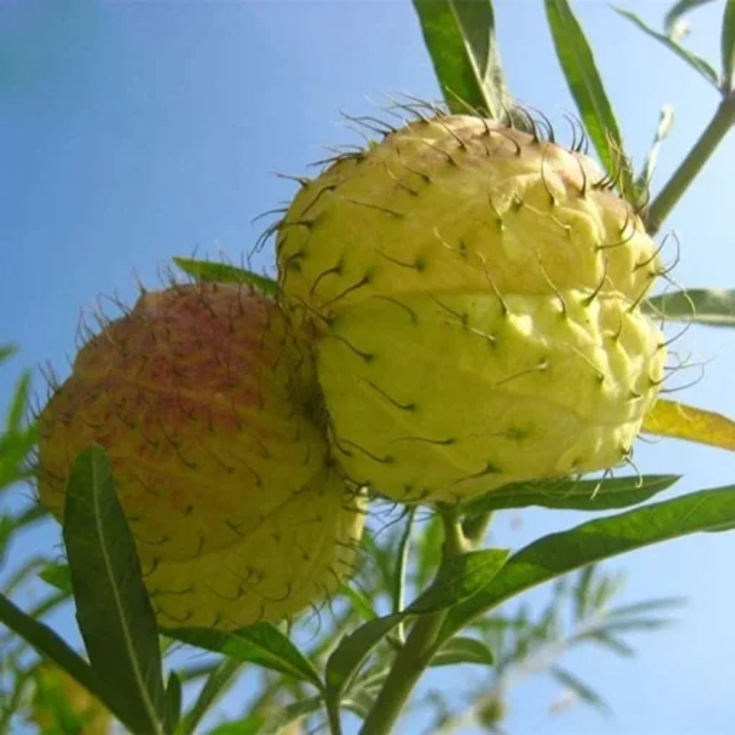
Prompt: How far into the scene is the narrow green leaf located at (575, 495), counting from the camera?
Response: 29.8 centimetres

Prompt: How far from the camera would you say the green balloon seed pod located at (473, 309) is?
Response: 25.0 centimetres

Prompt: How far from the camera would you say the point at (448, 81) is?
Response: 32.4 centimetres

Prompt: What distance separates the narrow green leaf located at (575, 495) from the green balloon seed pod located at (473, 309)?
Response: 6.1 centimetres

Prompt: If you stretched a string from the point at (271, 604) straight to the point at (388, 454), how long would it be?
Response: 4.7 centimetres

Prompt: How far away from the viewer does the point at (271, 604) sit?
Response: 28.9 centimetres

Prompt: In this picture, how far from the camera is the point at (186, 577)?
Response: 28.3 centimetres

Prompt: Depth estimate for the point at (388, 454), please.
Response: 25.7 centimetres

